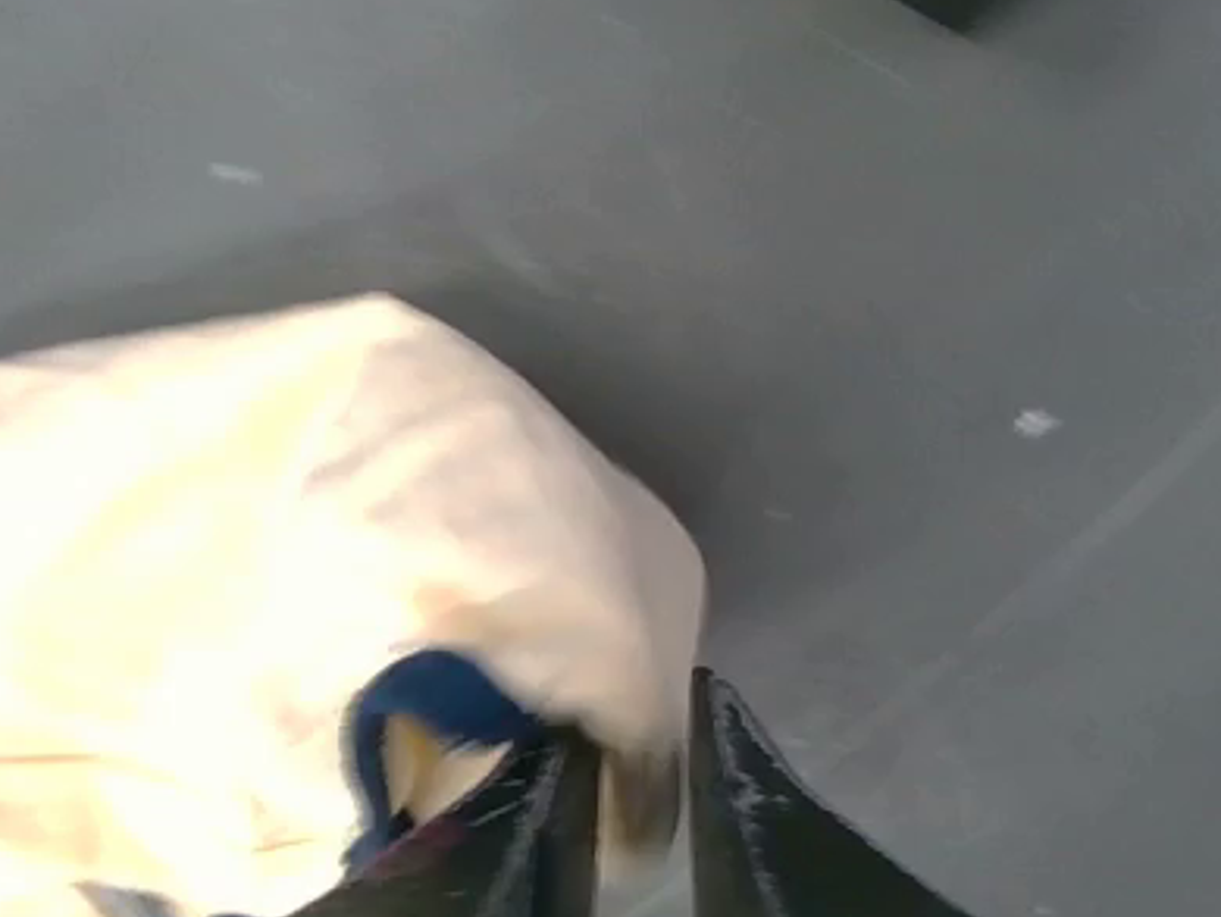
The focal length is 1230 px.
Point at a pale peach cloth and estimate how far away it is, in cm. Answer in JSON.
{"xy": [54, 633], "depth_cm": 22.3}
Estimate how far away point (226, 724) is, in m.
0.221
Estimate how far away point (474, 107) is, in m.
0.227
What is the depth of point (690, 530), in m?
0.242
